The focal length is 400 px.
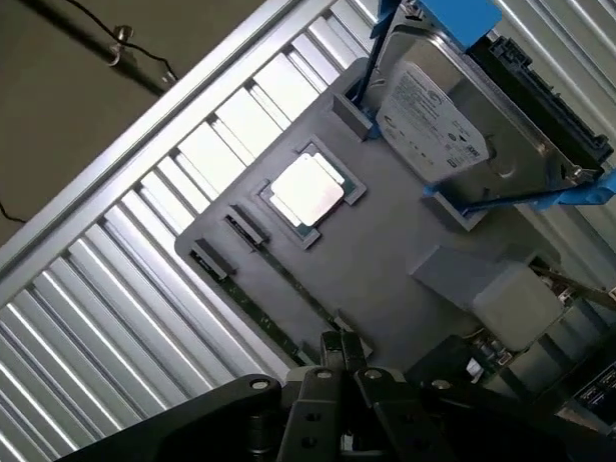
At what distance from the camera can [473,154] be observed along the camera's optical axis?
0.633 ft

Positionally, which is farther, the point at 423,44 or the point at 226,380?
the point at 226,380

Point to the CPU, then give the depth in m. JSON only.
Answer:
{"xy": [306, 188], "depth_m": 0.283}

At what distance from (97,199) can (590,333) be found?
398 mm

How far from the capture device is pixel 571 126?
0.14m

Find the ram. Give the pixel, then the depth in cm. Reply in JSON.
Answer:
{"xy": [278, 329], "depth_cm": 29.6}

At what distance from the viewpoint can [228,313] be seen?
31.0 centimetres

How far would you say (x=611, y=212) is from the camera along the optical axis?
0.971ft

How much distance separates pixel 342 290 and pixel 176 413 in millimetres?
216

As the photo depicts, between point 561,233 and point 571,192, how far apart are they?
165 millimetres

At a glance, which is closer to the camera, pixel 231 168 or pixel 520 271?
pixel 520 271

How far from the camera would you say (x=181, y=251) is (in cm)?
30.3

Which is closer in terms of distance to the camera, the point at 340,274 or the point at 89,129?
the point at 340,274

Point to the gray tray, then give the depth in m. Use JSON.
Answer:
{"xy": [390, 279], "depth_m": 0.295}

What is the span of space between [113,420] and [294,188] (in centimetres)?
23.8

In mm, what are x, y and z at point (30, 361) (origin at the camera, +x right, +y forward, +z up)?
(-226, 317, -106)

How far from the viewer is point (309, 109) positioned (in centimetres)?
29.7

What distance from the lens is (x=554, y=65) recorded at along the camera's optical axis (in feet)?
0.97

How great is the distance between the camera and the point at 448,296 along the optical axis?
0.667ft

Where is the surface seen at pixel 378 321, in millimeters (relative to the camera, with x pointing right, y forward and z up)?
(53, 297, -68)
